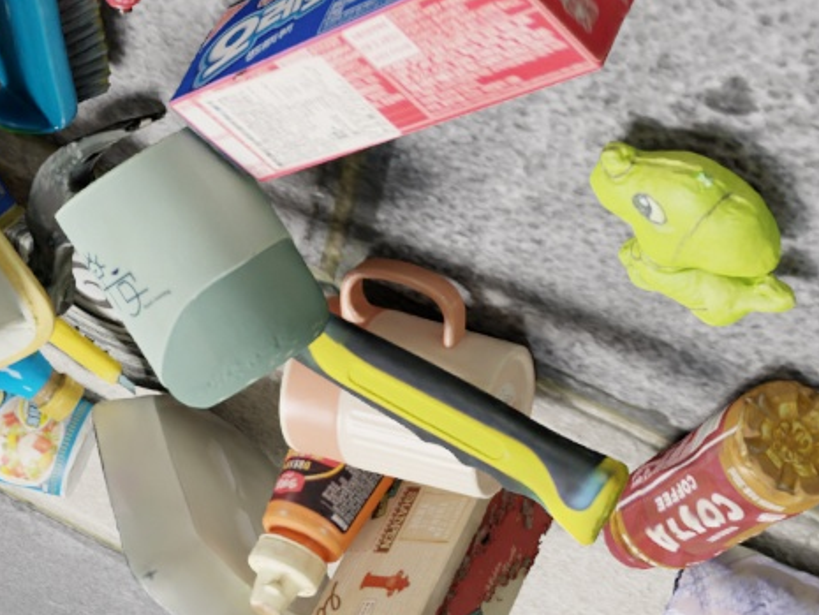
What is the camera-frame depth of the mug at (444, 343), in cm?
80.7
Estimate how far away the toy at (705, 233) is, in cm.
63.4
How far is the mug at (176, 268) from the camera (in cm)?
71.6
